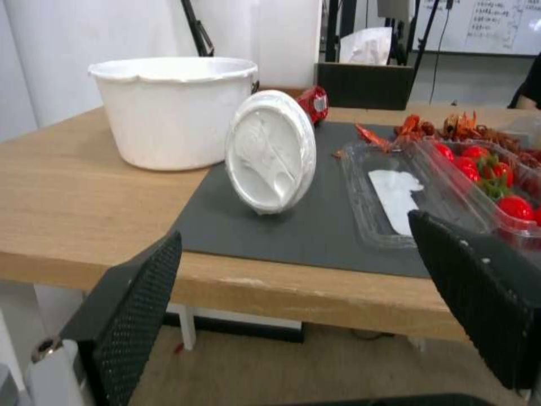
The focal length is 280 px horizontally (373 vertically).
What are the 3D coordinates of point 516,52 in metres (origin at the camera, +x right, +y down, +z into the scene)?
(1.987, -0.923, 2.170)

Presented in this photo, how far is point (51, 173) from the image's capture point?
0.365 metres

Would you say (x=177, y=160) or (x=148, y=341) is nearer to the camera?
(x=148, y=341)

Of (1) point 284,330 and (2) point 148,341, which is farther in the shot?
(1) point 284,330

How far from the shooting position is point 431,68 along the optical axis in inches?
95.30

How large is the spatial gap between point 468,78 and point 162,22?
2.698m

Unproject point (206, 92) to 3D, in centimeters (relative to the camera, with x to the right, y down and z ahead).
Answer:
(-7.3, -9.9, 32.0)

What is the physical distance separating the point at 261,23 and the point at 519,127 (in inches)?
24.12

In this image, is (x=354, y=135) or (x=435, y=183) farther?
(x=354, y=135)

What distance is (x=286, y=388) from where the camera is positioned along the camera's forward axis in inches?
37.42

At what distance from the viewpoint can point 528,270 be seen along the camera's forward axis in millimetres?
72

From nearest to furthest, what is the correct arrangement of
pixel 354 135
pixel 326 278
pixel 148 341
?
pixel 148 341
pixel 326 278
pixel 354 135

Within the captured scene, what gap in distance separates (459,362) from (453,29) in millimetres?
2029

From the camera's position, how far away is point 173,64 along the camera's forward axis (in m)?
0.480

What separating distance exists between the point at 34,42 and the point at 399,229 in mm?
1082

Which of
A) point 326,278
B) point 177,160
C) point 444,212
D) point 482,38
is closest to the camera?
point 326,278

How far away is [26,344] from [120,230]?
0.216 m

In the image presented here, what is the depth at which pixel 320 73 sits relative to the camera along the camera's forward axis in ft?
2.146

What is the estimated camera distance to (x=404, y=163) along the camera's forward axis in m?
0.365

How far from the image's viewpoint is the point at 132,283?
82mm

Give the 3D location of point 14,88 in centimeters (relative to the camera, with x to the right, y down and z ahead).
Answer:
(-72.9, -25.1, 77.5)

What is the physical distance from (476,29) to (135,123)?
8.998 feet

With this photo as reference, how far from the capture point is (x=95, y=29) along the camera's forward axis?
2.579ft
